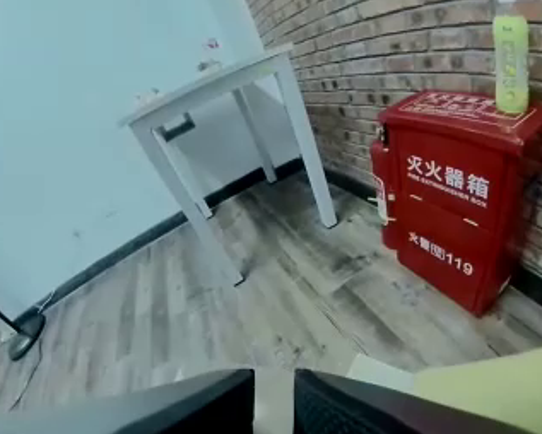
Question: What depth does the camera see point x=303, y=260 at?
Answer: 1026 mm

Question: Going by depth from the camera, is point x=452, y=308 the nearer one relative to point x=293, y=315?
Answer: yes

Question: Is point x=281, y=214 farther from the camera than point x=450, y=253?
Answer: yes

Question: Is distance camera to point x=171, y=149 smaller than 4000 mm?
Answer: yes

